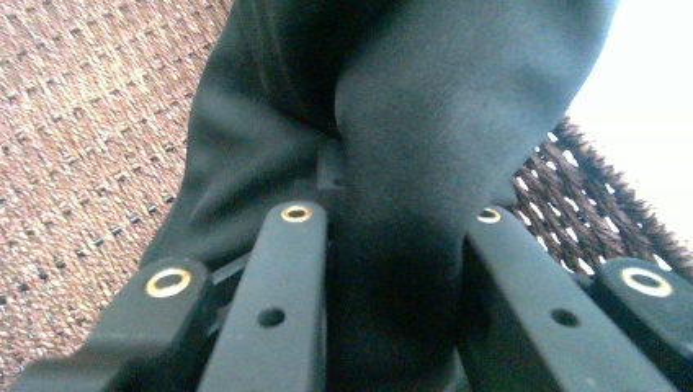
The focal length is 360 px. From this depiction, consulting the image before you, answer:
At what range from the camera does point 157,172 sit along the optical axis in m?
0.206

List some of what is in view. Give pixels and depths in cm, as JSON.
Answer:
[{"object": "dark cloth", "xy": [425, 147], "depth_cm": 6.9}]

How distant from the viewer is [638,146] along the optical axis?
261mm

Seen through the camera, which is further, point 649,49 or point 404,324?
point 649,49

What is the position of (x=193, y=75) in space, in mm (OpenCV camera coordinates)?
(-97, -77, 225)

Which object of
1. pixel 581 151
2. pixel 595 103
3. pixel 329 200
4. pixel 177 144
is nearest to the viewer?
pixel 329 200

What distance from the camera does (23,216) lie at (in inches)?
7.50

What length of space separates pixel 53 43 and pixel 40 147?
0.227 feet

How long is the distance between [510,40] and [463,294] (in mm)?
53

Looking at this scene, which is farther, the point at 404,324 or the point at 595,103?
the point at 595,103

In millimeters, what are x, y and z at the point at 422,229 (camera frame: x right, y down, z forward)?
(15, 7, 71)

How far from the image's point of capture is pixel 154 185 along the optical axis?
8.02 inches

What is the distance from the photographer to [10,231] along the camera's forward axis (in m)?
0.188

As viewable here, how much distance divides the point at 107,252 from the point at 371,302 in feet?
0.578

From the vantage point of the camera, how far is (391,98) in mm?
71

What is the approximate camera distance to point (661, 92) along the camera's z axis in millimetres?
279

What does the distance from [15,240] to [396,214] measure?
0.219 meters

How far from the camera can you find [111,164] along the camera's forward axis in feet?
0.671
